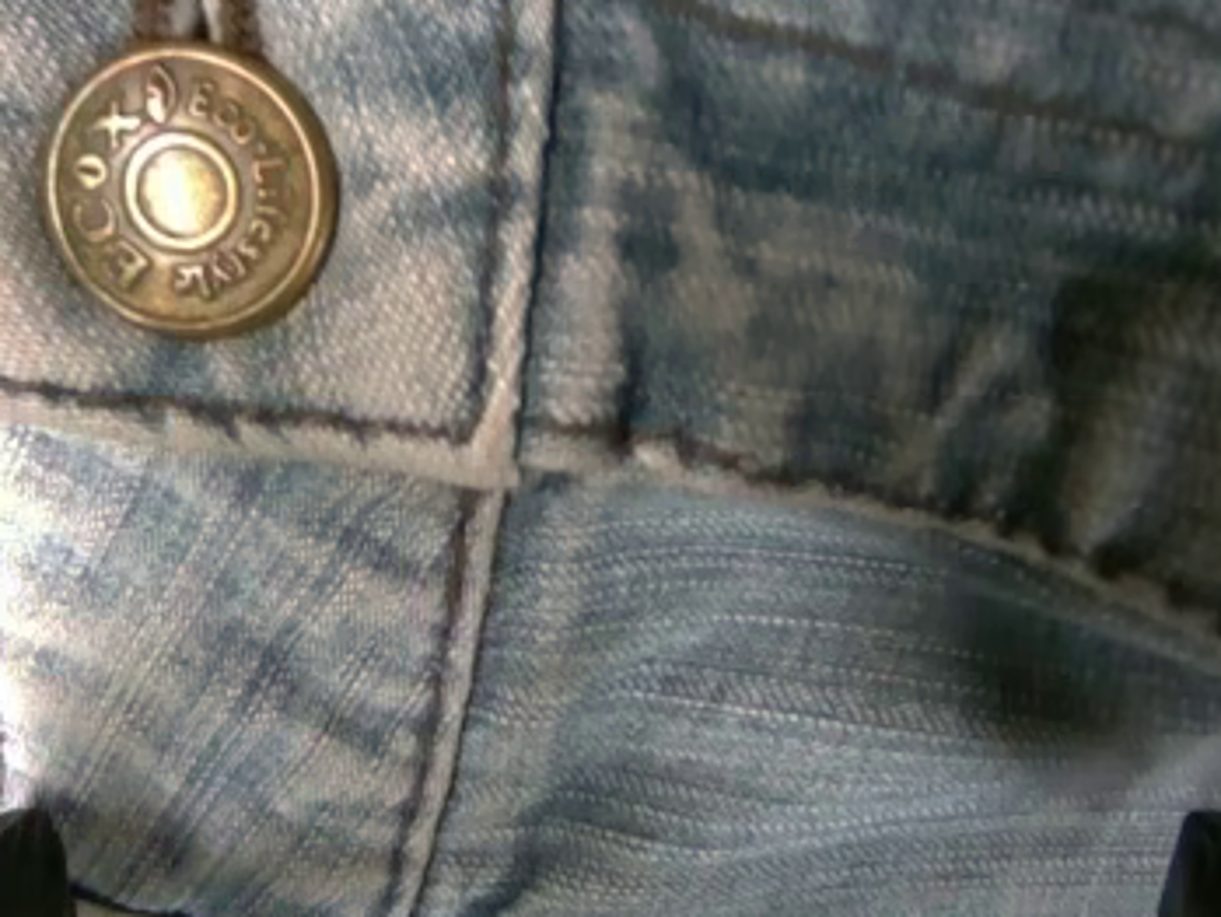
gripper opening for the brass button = 0.021 m
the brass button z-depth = 0.081 m
